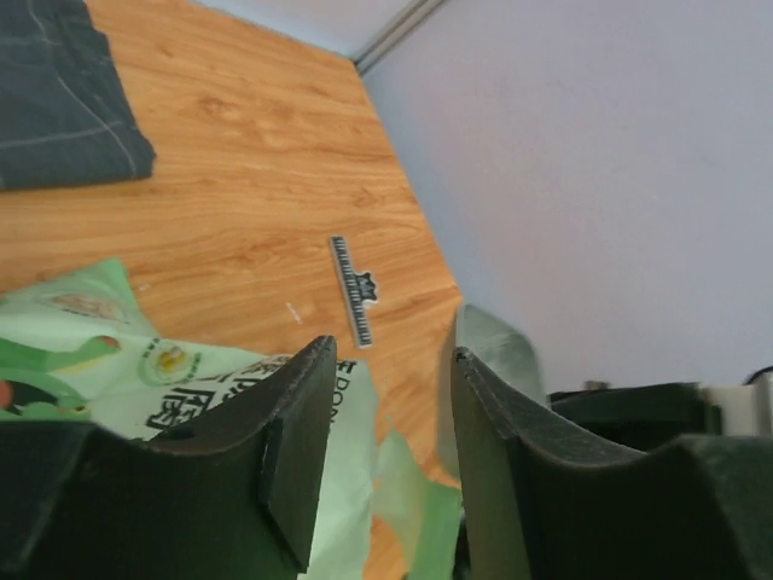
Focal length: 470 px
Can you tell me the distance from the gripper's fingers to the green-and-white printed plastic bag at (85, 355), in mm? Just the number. 190
